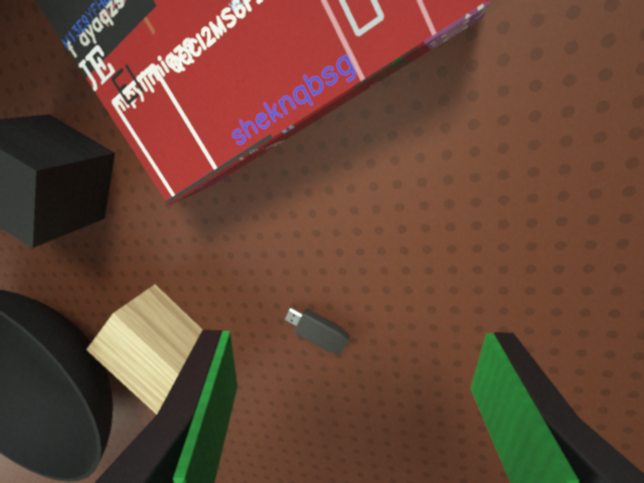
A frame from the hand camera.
What is the direct line distance between the plug seen at (318, 330) and the bowl seen at (45, 396)?
Answer: around 10 inches
How far into the scene is the bowl seen at (45, 396), counting from the camera?
Answer: around 11 inches
Can you estimate how far the surface at (177, 190) is from the block seen at (147, 345)?
Answer: around 4 inches
Camera distance of the block seen at (147, 345)?
Answer: around 8 inches
What depth would a depth sensor at the camera report for the cube seen at (50, 178)?
Answer: around 6 inches
